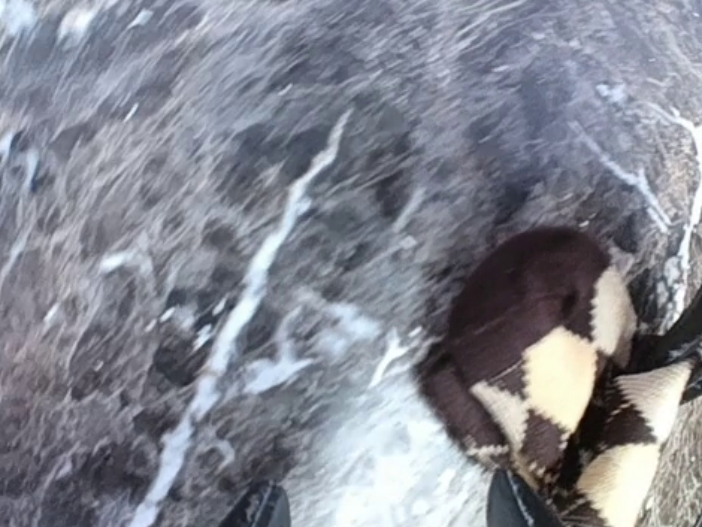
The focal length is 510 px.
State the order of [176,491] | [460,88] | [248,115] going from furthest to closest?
[460,88] > [248,115] > [176,491]

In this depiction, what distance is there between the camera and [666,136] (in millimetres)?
213

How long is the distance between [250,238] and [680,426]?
0.649 feet

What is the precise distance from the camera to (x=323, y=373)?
0.491ft

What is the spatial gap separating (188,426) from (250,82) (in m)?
0.107

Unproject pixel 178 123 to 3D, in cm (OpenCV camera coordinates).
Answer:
(-5.3, -4.2, 14.8)

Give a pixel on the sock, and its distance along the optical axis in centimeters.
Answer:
(547, 362), 15.0 centimeters

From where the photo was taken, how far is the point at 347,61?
0.168 m

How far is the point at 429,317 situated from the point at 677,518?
16.1cm

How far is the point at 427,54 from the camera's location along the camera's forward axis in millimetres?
178

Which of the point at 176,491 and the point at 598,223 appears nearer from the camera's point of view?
the point at 176,491

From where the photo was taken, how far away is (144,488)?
5.10 inches

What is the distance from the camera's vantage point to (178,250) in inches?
5.63

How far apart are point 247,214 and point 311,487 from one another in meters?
0.084

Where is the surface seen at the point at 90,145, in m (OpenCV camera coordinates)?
(-0.079, -0.034, 0.139)

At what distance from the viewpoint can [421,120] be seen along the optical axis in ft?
0.565

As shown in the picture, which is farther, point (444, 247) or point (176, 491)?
point (444, 247)

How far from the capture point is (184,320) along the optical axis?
0.141 meters
